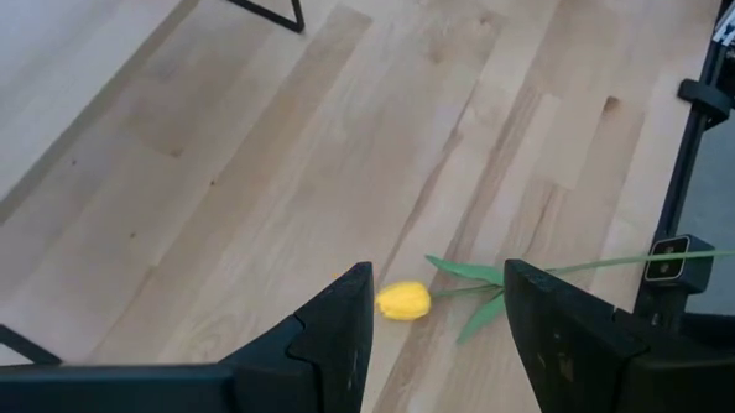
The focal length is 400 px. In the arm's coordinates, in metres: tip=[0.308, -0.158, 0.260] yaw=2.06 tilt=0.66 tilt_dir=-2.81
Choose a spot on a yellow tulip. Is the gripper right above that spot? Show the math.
Yellow tulip: at (402, 302)
Spot straight below the gripper: (376, 311)
Error right in the picture: about 0.021 m
Error up in the picture: about 0.007 m
Picture right, in the arm's axes = (cos(yaw), sin(yaw)) = (cos(2.06), sin(2.06)) = (-0.470, 0.883)
Picture up, in the arm's axes = (-sin(yaw), cos(yaw)) = (-0.883, -0.470)
Move = error right * picture right + error up * picture up = 0.021 * (-0.470, 0.883) + 0.007 * (-0.883, -0.470) = (-0.016, 0.015) m
New position = tip + move = (0.308, -0.158) + (-0.016, 0.015) = (0.292, -0.143) m
Length of the move = sqrt((-0.016)^2 + 0.015^2) = 0.022 m
Lined up (within 0.02 m)? 0.022 >= 0.02, so no
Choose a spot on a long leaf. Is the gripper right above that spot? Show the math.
Long leaf: at (488, 273)
Spot straight below the gripper: (376, 311)
Error right in the picture: about 0.103 m
Error up in the picture: about 0.034 m
Picture right, in the arm's axes = (cos(yaw), sin(yaw)) = (cos(2.06), sin(2.06)) = (-0.470, 0.883)
Picture up, in the arm's axes = (-sin(yaw), cos(yaw)) = (-0.883, -0.470)
Move = error right * picture right + error up * picture up = 0.103 * (-0.470, 0.883) + 0.034 * (-0.883, -0.470) = (-0.078, 0.075) m
New position = tip + move = (0.308, -0.158) + (-0.078, 0.075) = (0.230, -0.083) m
Length of the move = sqrt((-0.078)^2 + 0.075^2) = 0.108 m
Lined up (within 0.02 m)? 0.108 >= 0.02, so no
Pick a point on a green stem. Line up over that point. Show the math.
Green stem: at (670, 256)
Spot straight below the gripper: (376, 311)
Error right in the picture: about 0.256 m
Error up in the picture: about 0.045 m
Picture right, in the arm's axes = (cos(yaw), sin(yaw)) = (cos(2.06), sin(2.06)) = (-0.470, 0.883)
Picture up, in the arm's axes = (-sin(yaw), cos(yaw)) = (-0.883, -0.470)
Move = error right * picture right + error up * picture up = 0.256 * (-0.470, 0.883) + 0.045 * (-0.883, -0.470) = (-0.160, 0.205) m
New position = tip + move = (0.308, -0.158) + (-0.160, 0.205) = (0.148, 0.047) m
Length of the move = sqrt((-0.160)^2 + 0.205^2) = 0.260 m
Lined up before the move (within 0.02 m)? 0.260 >= 0.02, so no
